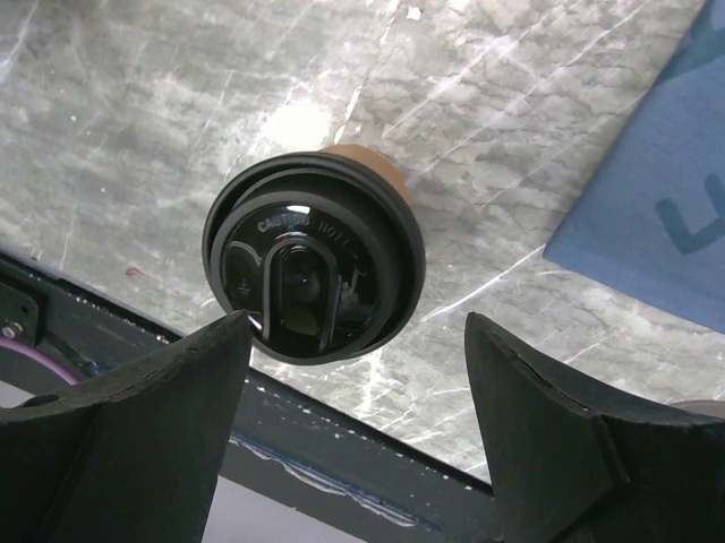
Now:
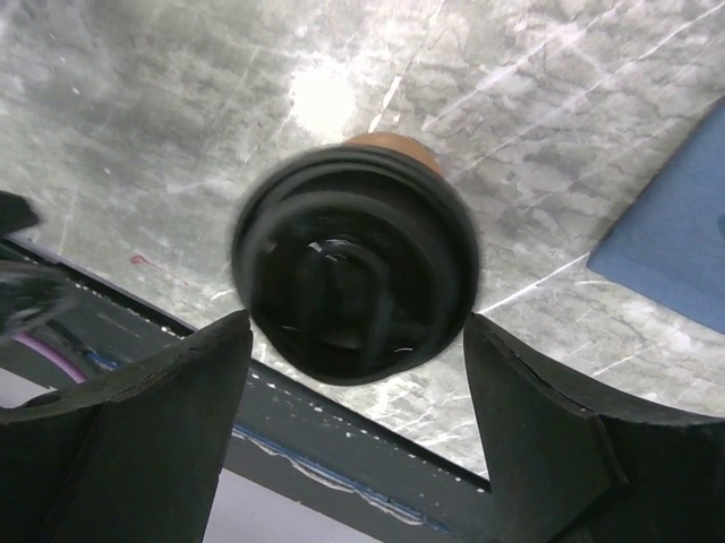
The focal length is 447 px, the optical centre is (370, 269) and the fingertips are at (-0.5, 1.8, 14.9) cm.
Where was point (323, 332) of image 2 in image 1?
[285, 318]
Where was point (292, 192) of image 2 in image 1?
[253, 195]
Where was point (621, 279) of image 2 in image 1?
[576, 268]
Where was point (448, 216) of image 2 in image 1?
[388, 210]
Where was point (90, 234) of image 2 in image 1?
[88, 250]
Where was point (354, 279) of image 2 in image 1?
[309, 270]
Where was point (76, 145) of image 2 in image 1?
[74, 167]
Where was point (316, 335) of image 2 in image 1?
[279, 322]
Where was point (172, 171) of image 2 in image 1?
[161, 187]
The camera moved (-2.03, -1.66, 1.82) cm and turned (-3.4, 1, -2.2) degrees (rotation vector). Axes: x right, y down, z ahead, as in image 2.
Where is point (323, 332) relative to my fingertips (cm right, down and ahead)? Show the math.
In image 1: (285, 318)
Lens distortion: small
Corrected for the turn = (285, 318) rotated by (3.4, -1, 2.2) degrees = (276, 288)
Shift in x = 276 − 323 = -47 px
Pixels from centre = 276 − 370 = -94 px
Depth = (focal length × move right − pixels from centre × move ahead) / shift = (447 × (-2.03) − (-94) × 1.82) / (-47) = (-907.41 − (-171.08)) / (-47) = -736.33 / (-47) = 15.7 cm
Right of the camera = (x − centre x) × depth / focal length = (323 − 370) × 15.7 / 447 = -1.7 cm
Down from the camera = (y − centre y) × depth / focal length = (332 − 269) × 15.7 / 447 = 2.2 cm
Offset = (right, down, depth) − fingertips = (-1.7, 2.2, 15.7) − (-0.5, 1.8, 14.9) = (-1.2, 0.4, 0.8) cm
Would closing now pinch that exact spot? yes
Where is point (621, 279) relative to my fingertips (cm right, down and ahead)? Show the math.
In image 1: (576, 268)
Lens distortion: small
Corrected for the turn = (576, 268) rotated by (3.4, -1, 2.2) degrees = (567, 249)
Shift in x = 567 − 621 = -54 px
Pixels from centre = 567 − 370 = 197 px
Depth = (focal length × move right − pixels from centre × move ahead) / shift = (447 × (-2.03) − 197 × 1.82) / (-54) = (-907.41 − 358.54) / (-54) = -1265.95 / (-54) = 23.4 cm
Right of the camera = (x − centre x) × depth / focal length = (621 − 370) × 23.4 / 447 = 13.1 cm
Down from the camera = (y − centre y) × depth / focal length = (279 − 269) × 23.4 / 447 = 0.5 cm
Offset = (right, down, depth) − fingertips = (13.1, 0.5, 23.4) − (-0.5, 1.8, 14.9) = (13.6, -1.3, 8.5) cm
Would closing now pinch that exact spot? no
